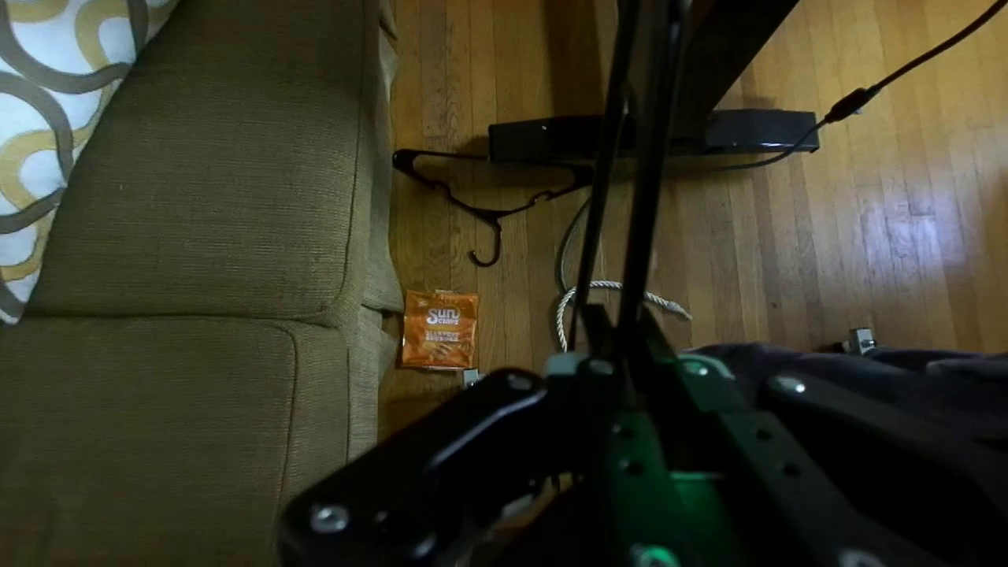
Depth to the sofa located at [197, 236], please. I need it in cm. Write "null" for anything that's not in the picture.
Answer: ~68.5 cm
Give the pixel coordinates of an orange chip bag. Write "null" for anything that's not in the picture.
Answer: [440, 330]
